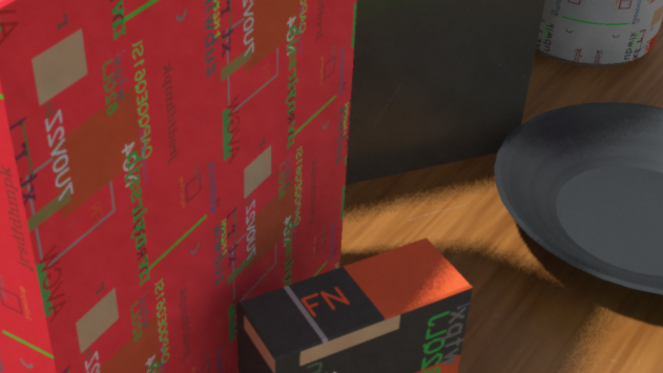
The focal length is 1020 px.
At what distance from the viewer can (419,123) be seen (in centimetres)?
51.0

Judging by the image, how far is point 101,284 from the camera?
0.272 metres

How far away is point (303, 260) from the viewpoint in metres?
0.393

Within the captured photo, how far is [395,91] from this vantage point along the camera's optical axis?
0.492 meters

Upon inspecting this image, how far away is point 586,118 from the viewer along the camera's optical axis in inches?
21.21

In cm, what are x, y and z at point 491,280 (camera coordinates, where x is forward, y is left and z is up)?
(46.4, -7.3, -4.3)

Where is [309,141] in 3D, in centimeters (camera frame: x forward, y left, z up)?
(36.1, 0.8, 1.6)

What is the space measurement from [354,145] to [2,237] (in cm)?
27.5

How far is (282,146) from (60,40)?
12.7cm

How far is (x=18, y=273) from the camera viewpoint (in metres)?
0.250

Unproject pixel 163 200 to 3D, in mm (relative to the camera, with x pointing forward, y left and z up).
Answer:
(286, 47, -4)

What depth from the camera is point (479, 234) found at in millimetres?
489

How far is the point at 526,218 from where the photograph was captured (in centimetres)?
47.2

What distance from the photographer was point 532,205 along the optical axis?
1.605 feet
